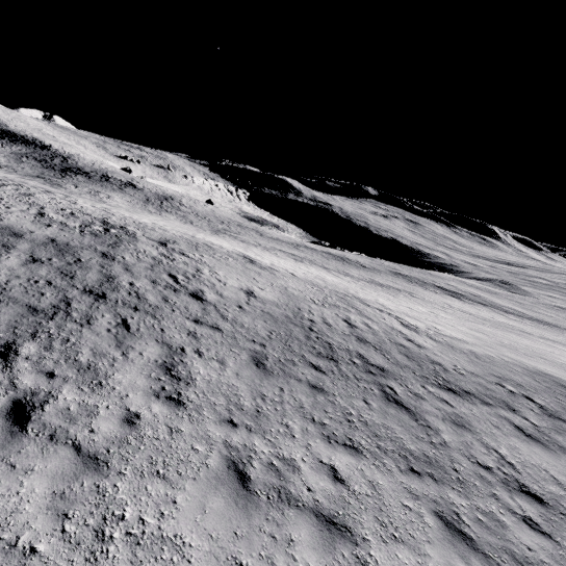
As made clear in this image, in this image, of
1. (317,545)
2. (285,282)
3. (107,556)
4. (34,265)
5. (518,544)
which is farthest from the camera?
(285,282)

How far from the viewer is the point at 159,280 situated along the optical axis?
14.0 meters

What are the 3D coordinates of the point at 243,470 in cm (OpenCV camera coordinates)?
(-73, 346, 600)

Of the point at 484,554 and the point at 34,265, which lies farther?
the point at 34,265

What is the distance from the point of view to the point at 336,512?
18.8 ft

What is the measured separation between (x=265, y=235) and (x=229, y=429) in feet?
176

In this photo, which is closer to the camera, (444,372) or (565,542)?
(565,542)

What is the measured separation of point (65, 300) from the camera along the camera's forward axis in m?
10.2

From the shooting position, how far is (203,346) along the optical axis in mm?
9857

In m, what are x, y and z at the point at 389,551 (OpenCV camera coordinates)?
(1.69, 4.30, 5.30)

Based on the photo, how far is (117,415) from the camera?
6.39m

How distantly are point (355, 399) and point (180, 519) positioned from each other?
5.88 metres

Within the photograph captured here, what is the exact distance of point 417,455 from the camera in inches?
310

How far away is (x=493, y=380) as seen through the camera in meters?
13.7

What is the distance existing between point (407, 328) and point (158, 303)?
12624 millimetres

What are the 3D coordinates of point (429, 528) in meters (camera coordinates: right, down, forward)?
(2.59, 4.38, 5.98)

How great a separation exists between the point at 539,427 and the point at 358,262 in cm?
4718

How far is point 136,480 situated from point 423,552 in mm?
4830

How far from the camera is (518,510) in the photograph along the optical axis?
7.07 m

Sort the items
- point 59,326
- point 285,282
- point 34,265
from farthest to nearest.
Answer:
1. point 285,282
2. point 34,265
3. point 59,326

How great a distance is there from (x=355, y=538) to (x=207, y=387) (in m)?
4.36

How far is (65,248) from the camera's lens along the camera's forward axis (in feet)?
47.3
